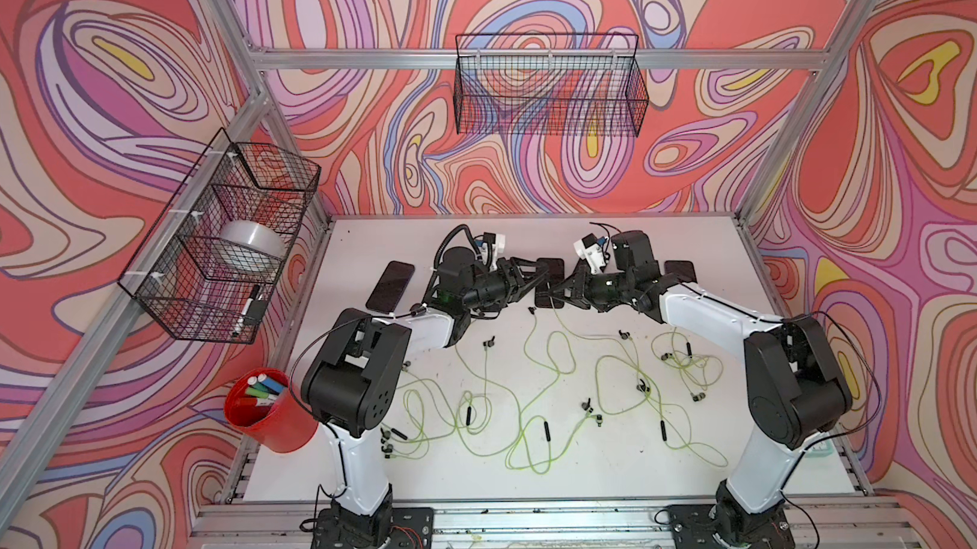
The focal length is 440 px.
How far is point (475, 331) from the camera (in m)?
1.007
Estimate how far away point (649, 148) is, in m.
1.114
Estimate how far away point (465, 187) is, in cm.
119.0
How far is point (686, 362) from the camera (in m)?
0.944
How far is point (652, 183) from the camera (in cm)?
119.0
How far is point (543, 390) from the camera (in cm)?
91.5
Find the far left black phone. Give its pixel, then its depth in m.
(388, 291), 1.045 m
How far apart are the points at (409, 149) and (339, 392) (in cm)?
73.5
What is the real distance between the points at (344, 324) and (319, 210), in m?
0.781
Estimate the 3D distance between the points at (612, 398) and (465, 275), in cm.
41.4
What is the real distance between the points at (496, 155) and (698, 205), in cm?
59.9
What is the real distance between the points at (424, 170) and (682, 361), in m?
0.776
